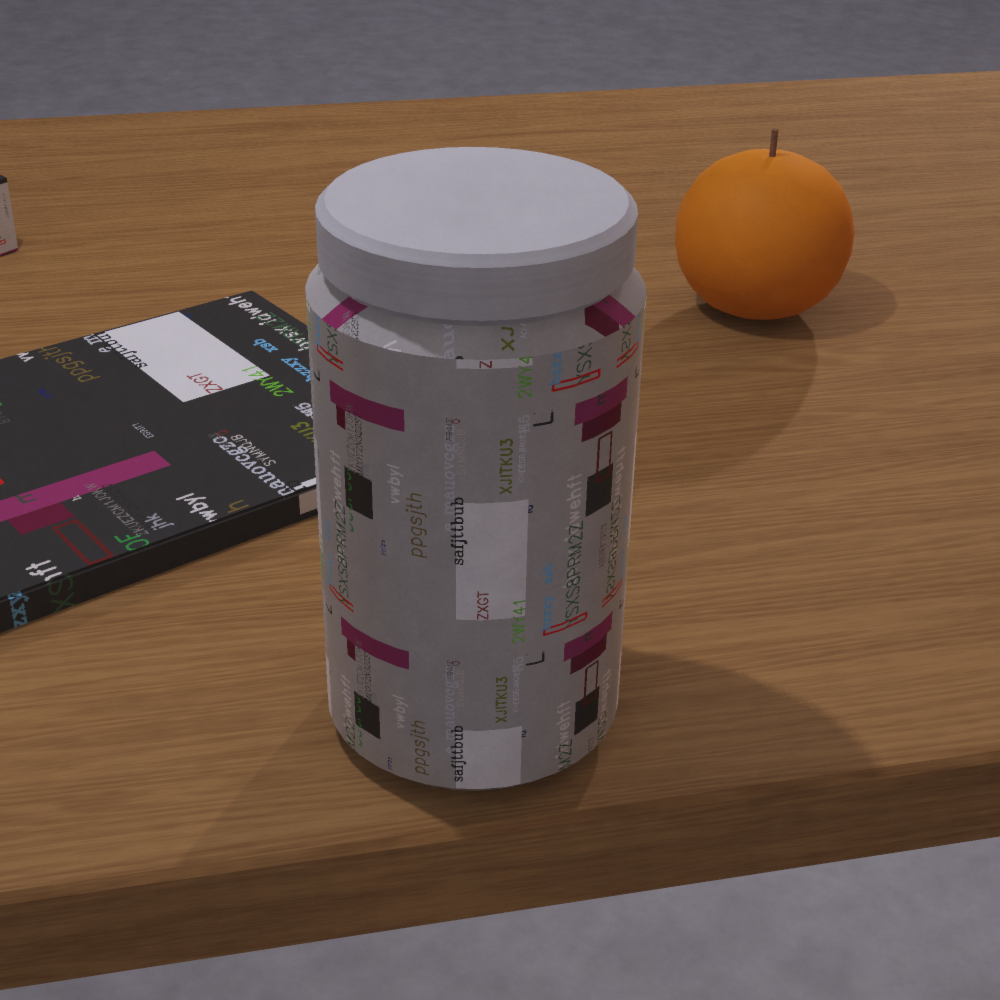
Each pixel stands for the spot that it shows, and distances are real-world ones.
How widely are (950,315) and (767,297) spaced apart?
8.6 cm

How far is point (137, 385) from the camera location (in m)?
0.519

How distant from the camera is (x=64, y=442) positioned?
0.485 meters

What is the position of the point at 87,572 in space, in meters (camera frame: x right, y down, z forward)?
(-0.115, 0.020, 0.425)

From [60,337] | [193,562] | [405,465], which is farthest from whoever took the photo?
[60,337]

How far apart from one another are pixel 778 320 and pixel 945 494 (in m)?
0.134

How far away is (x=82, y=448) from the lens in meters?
0.482

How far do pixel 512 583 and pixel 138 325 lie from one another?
281mm

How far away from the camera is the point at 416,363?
30.1 cm

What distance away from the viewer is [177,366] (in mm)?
532

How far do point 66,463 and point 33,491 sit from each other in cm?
1.8

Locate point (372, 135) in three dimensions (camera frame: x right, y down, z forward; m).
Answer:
(-0.065, -0.186, 0.783)

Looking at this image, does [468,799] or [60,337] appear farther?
[60,337]

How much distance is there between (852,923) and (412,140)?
100.0cm

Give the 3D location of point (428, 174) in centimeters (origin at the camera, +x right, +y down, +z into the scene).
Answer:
(-1.5, -7.0, 33.0)

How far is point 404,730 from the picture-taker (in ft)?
1.154

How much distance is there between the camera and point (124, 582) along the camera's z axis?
0.435 m

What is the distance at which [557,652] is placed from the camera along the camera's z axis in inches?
13.49

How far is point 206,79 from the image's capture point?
12.708 feet

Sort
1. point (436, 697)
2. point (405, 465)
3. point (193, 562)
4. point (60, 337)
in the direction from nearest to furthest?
point (405, 465) < point (436, 697) < point (193, 562) < point (60, 337)

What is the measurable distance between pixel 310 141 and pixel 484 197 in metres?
0.479

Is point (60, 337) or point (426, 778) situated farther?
point (60, 337)

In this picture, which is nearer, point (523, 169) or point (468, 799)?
point (523, 169)
